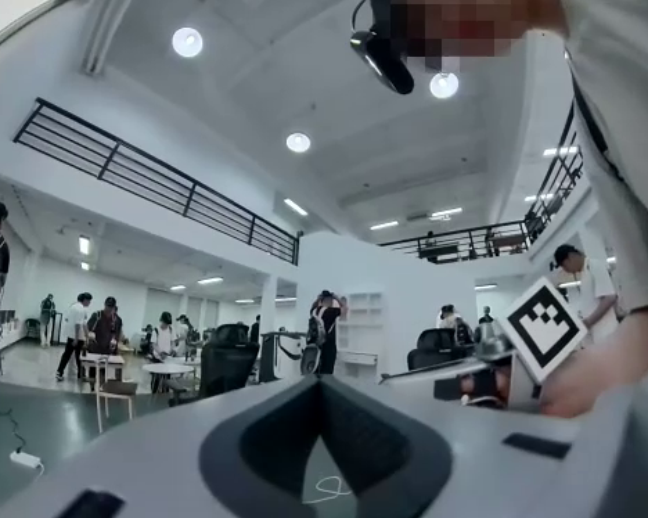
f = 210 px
depth of the surface at x=517, y=261 ... 4.21 m.
the surface at x=205, y=245 depth ... 3.38 m.
the surface at x=298, y=130 depth value ... 5.07 m.
the surface at x=493, y=123 z-depth ... 4.03 m.
viewer distance to the surface at x=461, y=200 ... 7.33 m.
more distant of the surface at x=378, y=220 / the surface at x=405, y=256 ... The surface at x=378, y=220.
